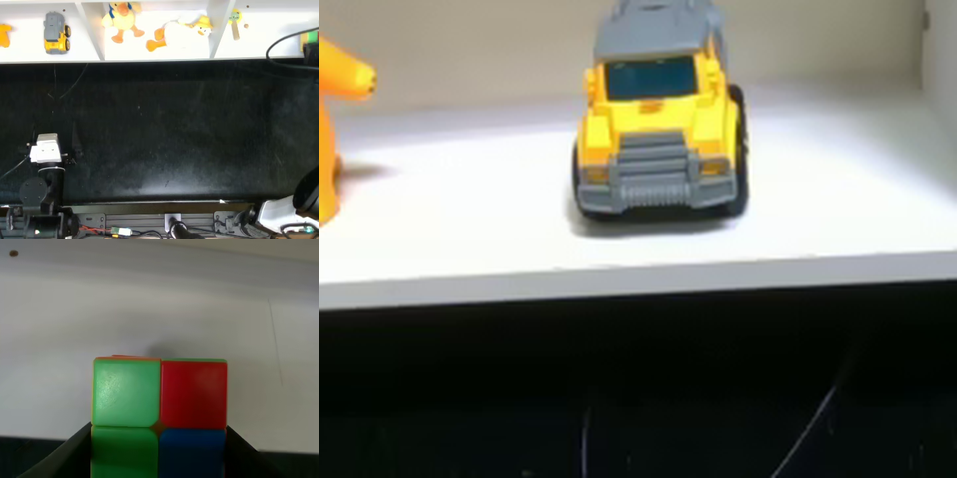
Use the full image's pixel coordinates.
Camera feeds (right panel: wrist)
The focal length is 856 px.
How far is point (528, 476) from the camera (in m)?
0.351
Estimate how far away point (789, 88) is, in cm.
44.2
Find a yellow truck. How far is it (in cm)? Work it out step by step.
Position in the image: (662, 114)
Edge pixels: (586, 102), (742, 98)
Size in pixels = sqrt((742 - 586)^2 + (102 - 98)^2) = 156 px
True size: about 5.7 cm
Depth = focal length * true size / size in pixels = 856 * 5.7 / 156 = 31.3 cm
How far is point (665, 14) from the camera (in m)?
0.310
